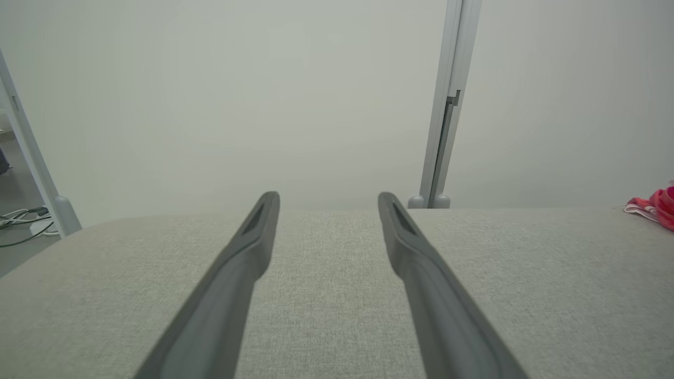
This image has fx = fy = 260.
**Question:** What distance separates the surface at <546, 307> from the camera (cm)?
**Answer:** 20.3cm

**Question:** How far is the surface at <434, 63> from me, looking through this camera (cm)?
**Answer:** 53.9cm

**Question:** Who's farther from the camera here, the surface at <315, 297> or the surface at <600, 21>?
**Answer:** the surface at <600, 21>

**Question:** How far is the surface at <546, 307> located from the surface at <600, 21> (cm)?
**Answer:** 65.1cm

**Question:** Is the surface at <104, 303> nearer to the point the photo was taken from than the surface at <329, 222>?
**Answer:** yep

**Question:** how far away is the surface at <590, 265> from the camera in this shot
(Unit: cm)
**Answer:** 24.7cm

